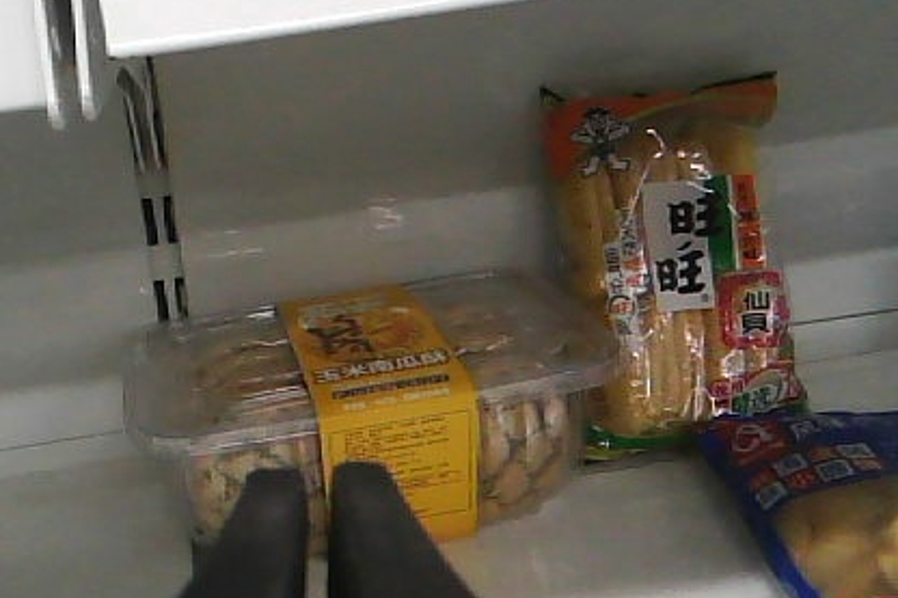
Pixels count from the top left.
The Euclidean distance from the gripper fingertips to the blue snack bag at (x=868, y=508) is 41cm.
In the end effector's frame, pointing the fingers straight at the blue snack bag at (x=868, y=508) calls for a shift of 24cm to the right and 18cm down.
